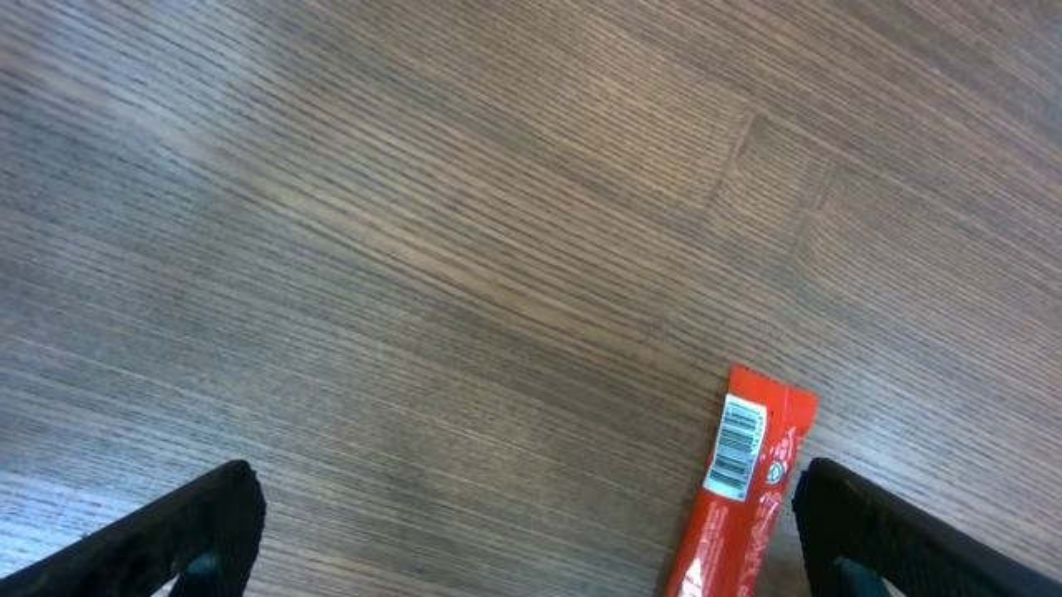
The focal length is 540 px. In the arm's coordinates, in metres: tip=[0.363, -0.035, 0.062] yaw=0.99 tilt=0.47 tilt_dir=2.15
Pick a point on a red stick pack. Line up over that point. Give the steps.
Red stick pack: at (769, 408)
Spot straight below the gripper: (483, 401)
Error right in the picture ≈ 0.097 m
Error up in the picture ≈ -0.004 m
Picture right, in the arm's axes = (cos(yaw), sin(yaw)) = (cos(0.99), sin(0.99)) = (0.549, 0.836)
Picture up, in the arm's axes = (-sin(yaw), cos(yaw)) = (-0.836, 0.549)
Move = error right × picture right + error up × picture up = 0.097 × (0.549, 0.836) + (-0.004) × (-0.836, 0.549) = (0.057, 0.079) m
Target = tip + move = (0.363, -0.035) + (0.057, 0.079) = (0.420, 0.044) m
Length of the move = √(0.057² + 0.079²) = 0.097 m
Already lined up (within 0.02 m)? 0.097 ≥ 0.02, so no
